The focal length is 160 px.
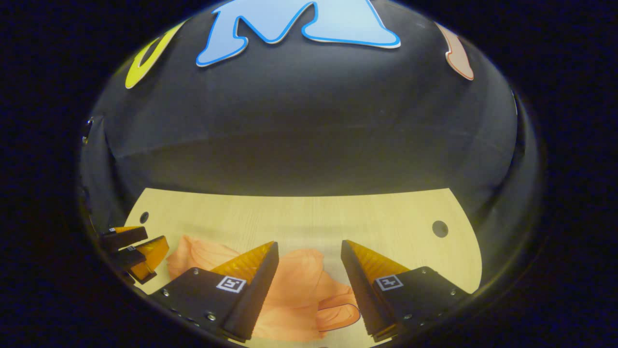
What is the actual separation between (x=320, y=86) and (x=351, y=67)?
0.198 feet

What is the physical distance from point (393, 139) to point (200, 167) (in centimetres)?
42.2

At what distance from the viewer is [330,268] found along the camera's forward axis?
8.88 inches

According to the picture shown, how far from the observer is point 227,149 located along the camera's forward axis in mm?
266

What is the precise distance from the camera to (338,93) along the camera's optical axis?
19.6 centimetres

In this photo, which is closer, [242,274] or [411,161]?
[242,274]

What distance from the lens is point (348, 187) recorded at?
34.7 cm

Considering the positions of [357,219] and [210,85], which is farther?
[357,219]

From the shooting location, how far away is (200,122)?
216mm

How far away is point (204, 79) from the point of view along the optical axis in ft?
0.532

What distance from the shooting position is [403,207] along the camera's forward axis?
0.326 meters

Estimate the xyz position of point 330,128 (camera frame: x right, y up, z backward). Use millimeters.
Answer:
(33, 92, -241)

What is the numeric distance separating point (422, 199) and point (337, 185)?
250 mm

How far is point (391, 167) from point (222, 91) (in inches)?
14.41

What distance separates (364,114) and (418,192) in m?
0.305

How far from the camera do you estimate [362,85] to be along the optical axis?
0.605 feet

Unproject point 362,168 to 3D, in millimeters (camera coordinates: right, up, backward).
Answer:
(108, 21, -306)

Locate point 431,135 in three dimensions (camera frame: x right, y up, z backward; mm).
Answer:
(255, 102, -238)

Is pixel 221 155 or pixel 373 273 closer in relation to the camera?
pixel 373 273

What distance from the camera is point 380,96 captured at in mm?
195

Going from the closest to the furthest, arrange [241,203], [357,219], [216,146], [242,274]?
[242,274], [216,146], [357,219], [241,203]

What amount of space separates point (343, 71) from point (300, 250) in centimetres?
34.5

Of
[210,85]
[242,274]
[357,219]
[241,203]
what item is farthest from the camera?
[241,203]
